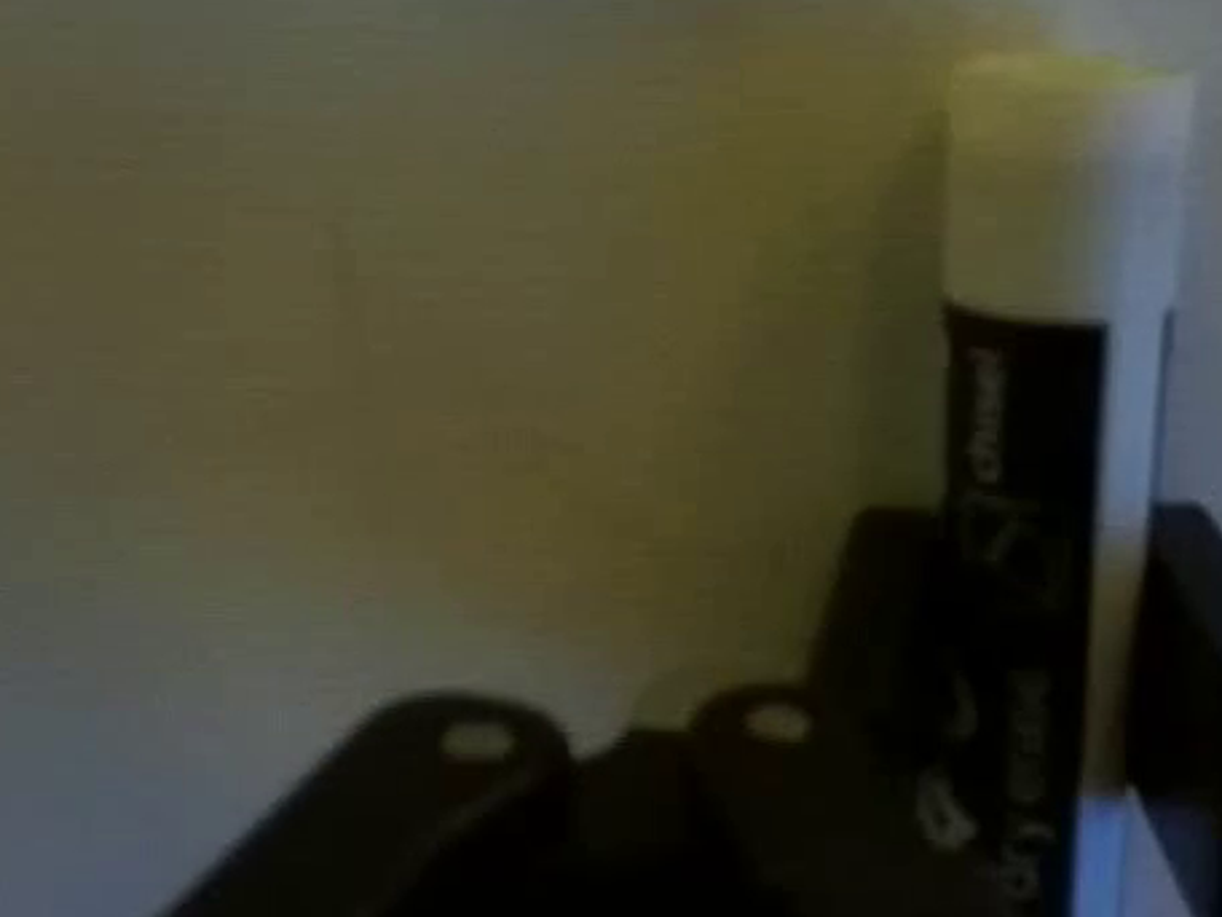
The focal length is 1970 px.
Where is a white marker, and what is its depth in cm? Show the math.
Location: (1065, 167)
Edge pixels: (945, 533), (1145, 550)
Span in the image = √((1145 - 945)² + (550 - 533)²) = 201 px
Physical span ≈ 1.6 cm
Distance from the camera = focal length · physical span / span in the image = 1970 · 1.6 / 201 = 15.7 cm
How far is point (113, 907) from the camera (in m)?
0.170
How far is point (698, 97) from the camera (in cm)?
15.6
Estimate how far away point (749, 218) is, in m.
0.160
